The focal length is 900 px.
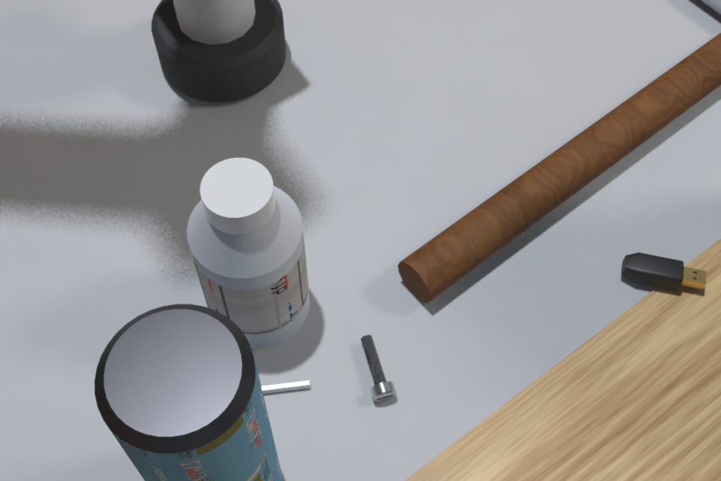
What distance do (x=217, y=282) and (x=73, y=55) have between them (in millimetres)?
230

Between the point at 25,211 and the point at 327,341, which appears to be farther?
the point at 25,211

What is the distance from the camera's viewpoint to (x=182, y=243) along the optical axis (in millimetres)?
477

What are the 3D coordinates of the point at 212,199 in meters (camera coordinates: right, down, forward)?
(-0.060, -0.017, 0.367)

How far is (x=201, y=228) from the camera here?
15.09 inches

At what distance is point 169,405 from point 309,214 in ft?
0.69

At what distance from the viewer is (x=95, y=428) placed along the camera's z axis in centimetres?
42.4

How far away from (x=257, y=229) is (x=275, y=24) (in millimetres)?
181

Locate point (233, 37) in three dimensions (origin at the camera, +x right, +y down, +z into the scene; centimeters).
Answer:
(-7.1, -11.3, 50.3)

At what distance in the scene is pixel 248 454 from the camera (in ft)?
1.05

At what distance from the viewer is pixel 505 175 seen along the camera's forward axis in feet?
1.64

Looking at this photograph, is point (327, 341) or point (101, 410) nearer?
point (101, 410)

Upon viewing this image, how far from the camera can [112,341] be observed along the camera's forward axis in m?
0.30

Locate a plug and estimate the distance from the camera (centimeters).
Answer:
(661, 272), 45.3 centimeters

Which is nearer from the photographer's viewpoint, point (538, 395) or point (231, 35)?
point (538, 395)

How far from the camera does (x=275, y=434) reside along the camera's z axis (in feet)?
1.39

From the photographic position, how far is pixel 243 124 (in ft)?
1.70

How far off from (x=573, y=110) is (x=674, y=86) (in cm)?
5.7

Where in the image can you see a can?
[186, 397]
